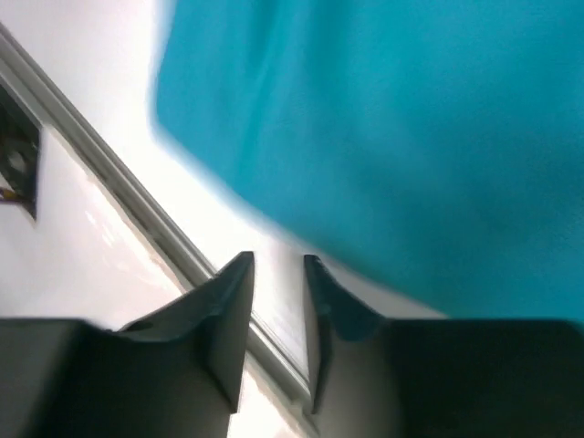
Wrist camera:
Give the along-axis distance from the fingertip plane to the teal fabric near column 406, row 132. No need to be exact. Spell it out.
twenty-five millimetres

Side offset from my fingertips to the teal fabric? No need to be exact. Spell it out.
right: forty-seven millimetres

